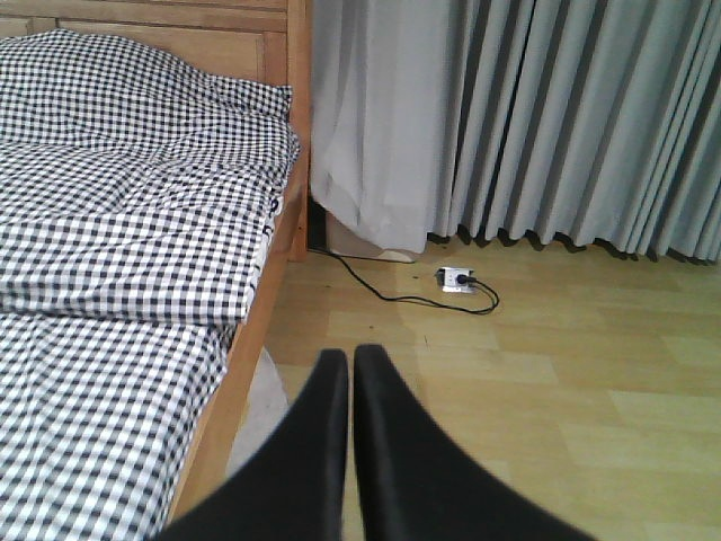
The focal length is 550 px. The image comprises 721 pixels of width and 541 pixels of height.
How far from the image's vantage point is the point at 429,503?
65 millimetres

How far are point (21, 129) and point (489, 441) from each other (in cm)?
132.3

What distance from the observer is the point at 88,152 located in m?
1.134

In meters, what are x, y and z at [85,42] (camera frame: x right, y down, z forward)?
(-0.690, -0.539, 1.478)

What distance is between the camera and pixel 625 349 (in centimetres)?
161.6

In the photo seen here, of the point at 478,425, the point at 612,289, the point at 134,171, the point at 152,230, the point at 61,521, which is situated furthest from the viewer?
the point at 612,289

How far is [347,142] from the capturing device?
69.27 inches

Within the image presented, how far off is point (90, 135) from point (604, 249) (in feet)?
5.856

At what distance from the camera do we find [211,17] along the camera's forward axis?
1546 mm

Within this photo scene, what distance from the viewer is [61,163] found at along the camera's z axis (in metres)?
1.069

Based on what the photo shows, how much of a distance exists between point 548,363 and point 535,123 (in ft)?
2.630

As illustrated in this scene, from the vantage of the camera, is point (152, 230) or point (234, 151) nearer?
point (152, 230)

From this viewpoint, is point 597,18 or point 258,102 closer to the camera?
point 258,102

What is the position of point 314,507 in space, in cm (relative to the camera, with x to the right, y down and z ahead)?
(-0.4, 3.0, 6.4)

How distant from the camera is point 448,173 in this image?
1.920m

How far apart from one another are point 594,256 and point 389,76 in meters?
1.034

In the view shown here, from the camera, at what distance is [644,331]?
1.692m

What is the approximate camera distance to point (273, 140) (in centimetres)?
142.0

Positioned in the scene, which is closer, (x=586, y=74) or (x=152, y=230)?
(x=152, y=230)

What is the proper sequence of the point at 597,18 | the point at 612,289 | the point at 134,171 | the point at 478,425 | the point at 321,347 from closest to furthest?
the point at 134,171 < the point at 478,425 < the point at 321,347 < the point at 597,18 < the point at 612,289

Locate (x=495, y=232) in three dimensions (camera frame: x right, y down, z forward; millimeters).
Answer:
(534, -52, 2029)

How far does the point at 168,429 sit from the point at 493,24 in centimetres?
151.0

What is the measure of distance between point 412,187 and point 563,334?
63.9 centimetres
